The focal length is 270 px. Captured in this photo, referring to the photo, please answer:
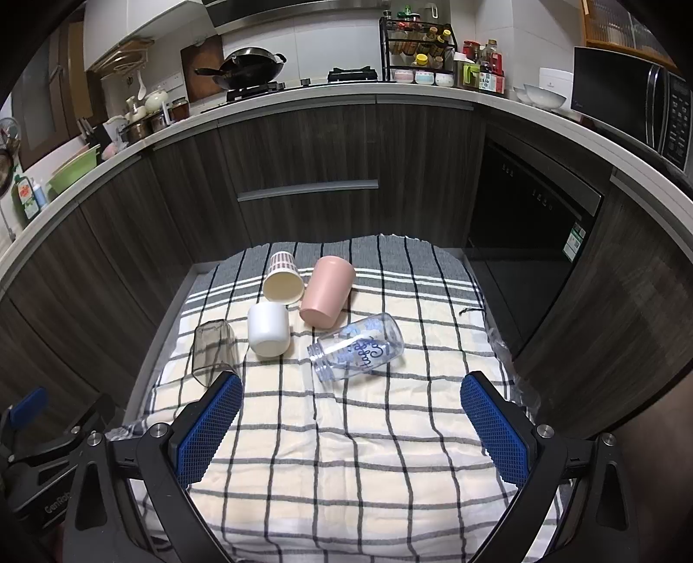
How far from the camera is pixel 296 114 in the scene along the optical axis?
76.3cm

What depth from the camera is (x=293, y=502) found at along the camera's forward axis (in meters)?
0.248

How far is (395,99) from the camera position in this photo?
28.36 inches

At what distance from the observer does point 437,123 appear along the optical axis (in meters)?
0.774

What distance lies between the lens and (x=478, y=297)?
458mm

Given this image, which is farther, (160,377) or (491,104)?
(491,104)

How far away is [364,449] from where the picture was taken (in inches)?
11.59

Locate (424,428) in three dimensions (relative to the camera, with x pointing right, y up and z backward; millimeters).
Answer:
(96, -169, -308)

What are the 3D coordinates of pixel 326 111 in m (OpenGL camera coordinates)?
(-0.085, 0.647, -0.760)

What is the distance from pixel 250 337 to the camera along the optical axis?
1.223ft

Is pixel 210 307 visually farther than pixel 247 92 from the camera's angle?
No

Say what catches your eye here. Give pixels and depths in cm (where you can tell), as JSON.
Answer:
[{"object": "cloth", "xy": [346, 454], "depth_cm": 29.1}, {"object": "patterned paper cup", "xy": [284, 277], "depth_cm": 44.4}, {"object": "white cup", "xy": [269, 328], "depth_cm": 37.1}, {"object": "pink cup", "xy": [327, 297], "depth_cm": 40.8}, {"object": "smoky square clear cup", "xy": [212, 350]}, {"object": "dishwasher", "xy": [528, 208], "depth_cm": 59.7}]

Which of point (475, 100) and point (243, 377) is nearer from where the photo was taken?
point (243, 377)

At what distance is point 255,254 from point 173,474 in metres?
0.590

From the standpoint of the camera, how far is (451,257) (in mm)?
539

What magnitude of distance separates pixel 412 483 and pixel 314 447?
5.15 inches

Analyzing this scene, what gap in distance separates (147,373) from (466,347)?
1165 mm

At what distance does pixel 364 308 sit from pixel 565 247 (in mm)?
488
